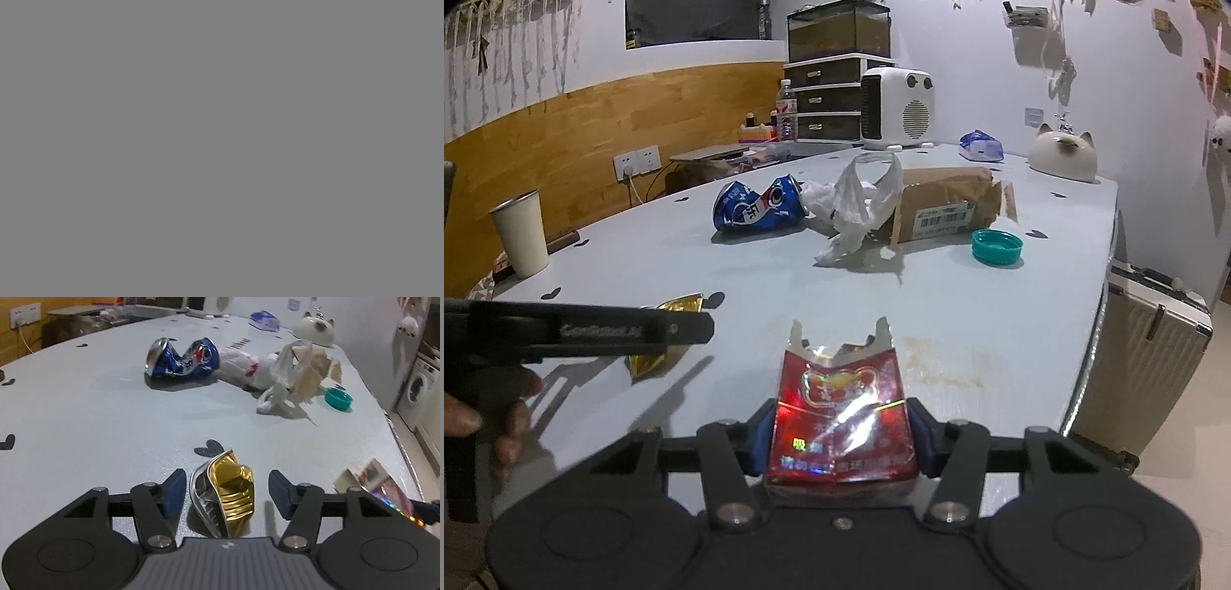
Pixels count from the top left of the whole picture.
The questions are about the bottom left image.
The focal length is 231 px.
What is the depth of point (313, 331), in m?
0.803
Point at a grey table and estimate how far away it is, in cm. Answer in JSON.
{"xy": [89, 418], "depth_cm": 21.5}
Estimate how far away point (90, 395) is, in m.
0.253
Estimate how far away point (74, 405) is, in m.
0.227
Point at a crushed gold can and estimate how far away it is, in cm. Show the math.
Pixel: (231, 492)
Edges: (198, 515), (253, 478)
Size in the image = √((253 - 198)² + (515 - 478)²) = 66 px
Real size ≈ 4.1 cm
Distance = focal length · real size / size in the image = 231 · 4.1 / 66 = 14.3 cm
